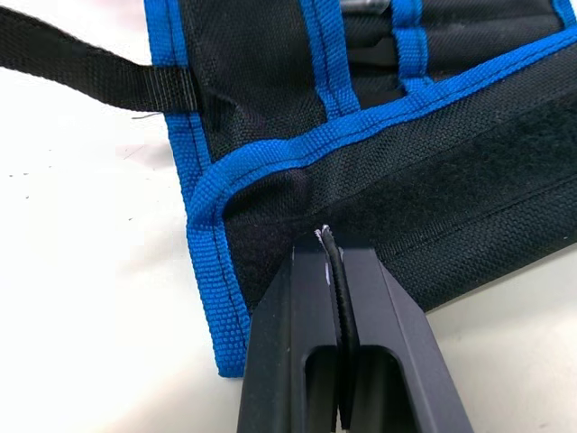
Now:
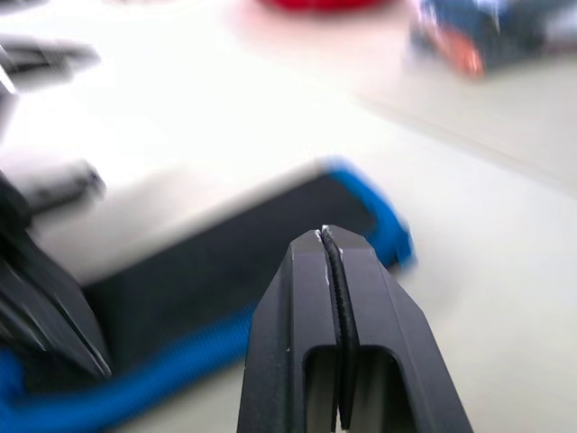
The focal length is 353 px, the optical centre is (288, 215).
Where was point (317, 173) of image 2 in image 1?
out of view
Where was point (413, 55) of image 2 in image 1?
out of view
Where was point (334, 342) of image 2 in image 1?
on the gripper
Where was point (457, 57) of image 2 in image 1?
out of view
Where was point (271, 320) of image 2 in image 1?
on the gripper
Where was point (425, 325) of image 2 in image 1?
on the gripper
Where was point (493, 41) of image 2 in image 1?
out of view
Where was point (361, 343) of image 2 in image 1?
on the gripper
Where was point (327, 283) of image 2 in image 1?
on the gripper
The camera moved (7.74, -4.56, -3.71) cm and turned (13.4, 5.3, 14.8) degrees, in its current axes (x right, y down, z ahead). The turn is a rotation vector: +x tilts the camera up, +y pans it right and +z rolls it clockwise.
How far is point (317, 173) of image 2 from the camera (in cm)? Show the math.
In image 1: out of view, so can't triangulate
Estimated depth ~ 20.2 cm
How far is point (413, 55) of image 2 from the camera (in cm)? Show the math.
In image 1: out of view, so can't triangulate
Estimated depth ~ 31.4 cm
